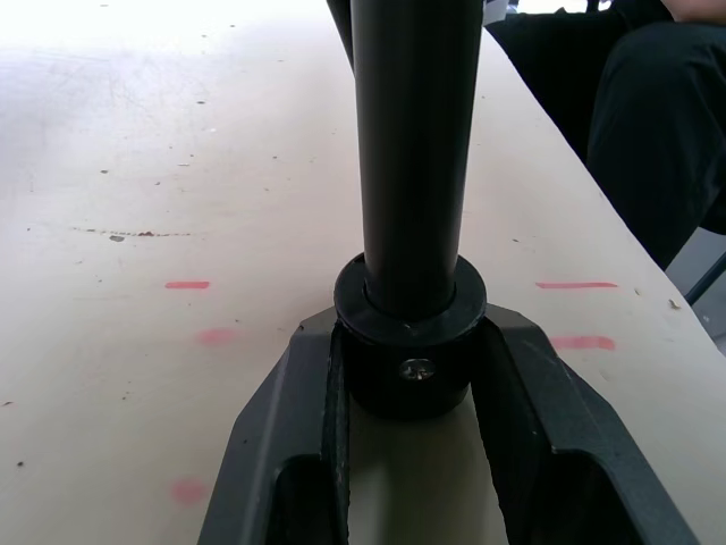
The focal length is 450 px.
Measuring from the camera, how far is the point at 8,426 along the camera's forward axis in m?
0.09

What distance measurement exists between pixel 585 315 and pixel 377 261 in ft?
0.25

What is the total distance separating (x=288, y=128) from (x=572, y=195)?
0.12 meters

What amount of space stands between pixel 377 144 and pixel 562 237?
0.344 ft

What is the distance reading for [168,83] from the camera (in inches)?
8.79

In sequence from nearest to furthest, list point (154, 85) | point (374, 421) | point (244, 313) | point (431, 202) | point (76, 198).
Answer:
point (431, 202)
point (374, 421)
point (244, 313)
point (76, 198)
point (154, 85)

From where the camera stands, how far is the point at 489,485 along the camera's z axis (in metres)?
0.09

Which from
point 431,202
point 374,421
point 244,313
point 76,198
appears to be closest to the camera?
point 431,202

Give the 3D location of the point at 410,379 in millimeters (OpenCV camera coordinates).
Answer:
(8, 18, 78)

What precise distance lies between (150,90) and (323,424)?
0.714 ft

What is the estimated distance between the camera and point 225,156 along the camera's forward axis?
0.573 ft

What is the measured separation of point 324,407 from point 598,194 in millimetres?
147

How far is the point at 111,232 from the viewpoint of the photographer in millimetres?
140

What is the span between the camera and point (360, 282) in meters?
0.09

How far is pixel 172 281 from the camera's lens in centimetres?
12.4

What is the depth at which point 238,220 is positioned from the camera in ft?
0.48

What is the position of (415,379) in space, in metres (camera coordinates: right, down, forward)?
(0.009, 0.018, 0.078)

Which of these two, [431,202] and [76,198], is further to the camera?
[76,198]

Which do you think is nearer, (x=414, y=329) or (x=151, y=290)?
(x=414, y=329)

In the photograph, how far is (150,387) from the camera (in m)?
0.10

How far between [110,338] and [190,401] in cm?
3.0

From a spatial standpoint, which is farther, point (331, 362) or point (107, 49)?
point (107, 49)

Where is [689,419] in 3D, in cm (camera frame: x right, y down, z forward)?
(7.4, 3.2, 9.9)
